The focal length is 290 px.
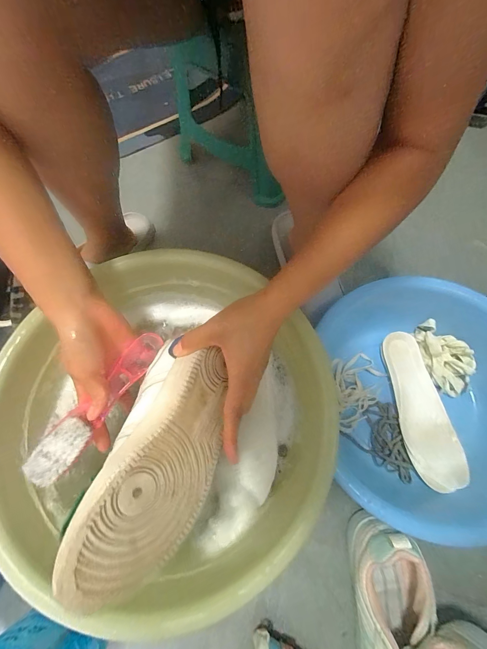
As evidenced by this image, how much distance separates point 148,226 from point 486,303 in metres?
0.596

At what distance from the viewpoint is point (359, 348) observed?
508 millimetres

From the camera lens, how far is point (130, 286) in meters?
0.418

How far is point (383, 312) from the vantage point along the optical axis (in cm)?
49.4

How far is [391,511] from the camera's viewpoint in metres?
0.351

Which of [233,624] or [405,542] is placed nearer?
[405,542]

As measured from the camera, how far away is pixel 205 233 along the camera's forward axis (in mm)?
660

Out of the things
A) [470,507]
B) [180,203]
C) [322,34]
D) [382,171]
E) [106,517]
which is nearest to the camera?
[322,34]

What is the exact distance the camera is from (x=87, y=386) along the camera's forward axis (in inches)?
11.79

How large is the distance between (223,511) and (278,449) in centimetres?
10.0

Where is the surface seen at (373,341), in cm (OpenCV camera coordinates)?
(22.3, 2.9, 50.4)

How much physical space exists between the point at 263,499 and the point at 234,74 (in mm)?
645

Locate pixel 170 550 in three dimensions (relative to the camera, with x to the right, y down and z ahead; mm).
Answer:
(-61, 189, 245)

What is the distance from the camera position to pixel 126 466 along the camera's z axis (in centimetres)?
22.9

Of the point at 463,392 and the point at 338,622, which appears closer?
the point at 338,622

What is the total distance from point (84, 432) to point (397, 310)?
47.9 cm

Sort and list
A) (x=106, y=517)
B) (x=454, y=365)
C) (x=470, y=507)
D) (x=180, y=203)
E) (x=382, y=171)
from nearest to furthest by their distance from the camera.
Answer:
1. (x=106, y=517)
2. (x=382, y=171)
3. (x=470, y=507)
4. (x=454, y=365)
5. (x=180, y=203)

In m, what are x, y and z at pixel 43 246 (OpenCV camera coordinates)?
(-0.186, -0.073, 0.274)

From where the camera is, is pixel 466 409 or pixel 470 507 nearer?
pixel 470 507

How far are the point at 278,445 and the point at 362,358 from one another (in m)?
0.217

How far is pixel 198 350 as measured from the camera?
11.36 inches

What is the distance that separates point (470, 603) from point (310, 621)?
0.214m

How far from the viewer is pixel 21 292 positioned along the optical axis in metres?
0.490
